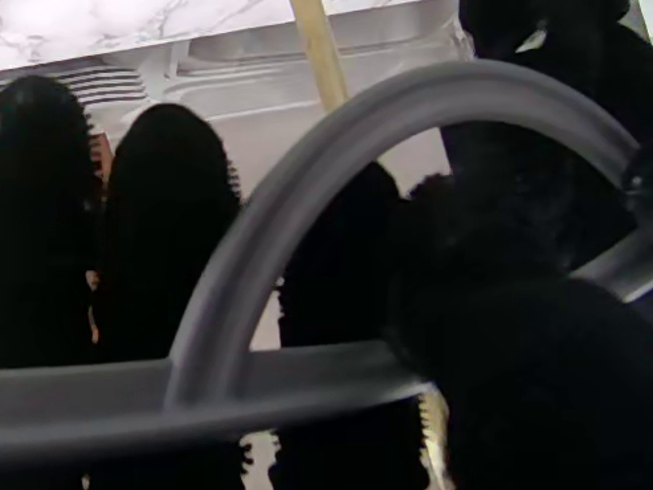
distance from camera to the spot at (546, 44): 0.17 meters
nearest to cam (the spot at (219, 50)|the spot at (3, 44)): the spot at (3, 44)
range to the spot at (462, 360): 0.07 meters
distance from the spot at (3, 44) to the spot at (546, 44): 0.39 meters
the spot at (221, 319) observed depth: 0.08 meters
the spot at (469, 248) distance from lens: 0.08 meters
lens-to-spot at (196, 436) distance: 0.08 meters
